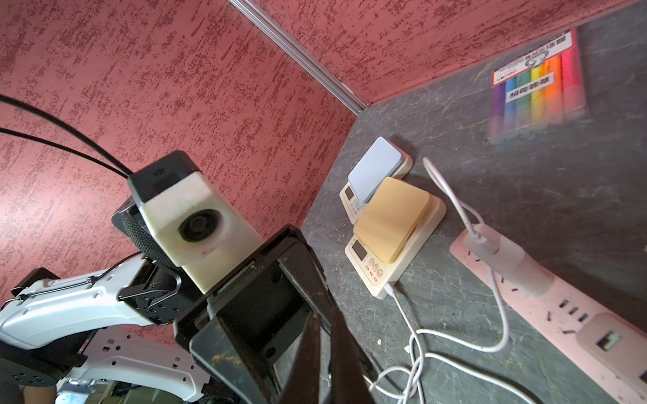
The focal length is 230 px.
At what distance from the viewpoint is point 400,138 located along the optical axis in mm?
531

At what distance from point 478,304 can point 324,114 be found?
0.69 m

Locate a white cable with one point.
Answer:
(402, 311)

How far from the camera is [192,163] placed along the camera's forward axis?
113mm

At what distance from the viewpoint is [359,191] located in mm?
506

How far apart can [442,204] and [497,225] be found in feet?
0.24

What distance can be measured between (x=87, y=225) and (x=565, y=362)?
89.5 centimetres

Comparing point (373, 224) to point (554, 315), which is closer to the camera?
point (554, 315)

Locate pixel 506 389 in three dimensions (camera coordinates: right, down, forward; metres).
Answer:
(0.174, 0.166, 0.210)

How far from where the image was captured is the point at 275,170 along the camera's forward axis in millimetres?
758

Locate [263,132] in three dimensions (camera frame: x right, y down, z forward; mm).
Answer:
(-181, -197, 727)

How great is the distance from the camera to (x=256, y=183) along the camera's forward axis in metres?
0.74

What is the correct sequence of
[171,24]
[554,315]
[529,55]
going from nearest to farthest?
[554,315] < [529,55] < [171,24]

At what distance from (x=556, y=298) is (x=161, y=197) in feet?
0.97

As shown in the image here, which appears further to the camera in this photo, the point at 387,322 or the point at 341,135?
the point at 341,135

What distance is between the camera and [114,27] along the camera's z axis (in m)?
0.56

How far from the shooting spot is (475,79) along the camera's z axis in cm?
42.1

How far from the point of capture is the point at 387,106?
653 millimetres
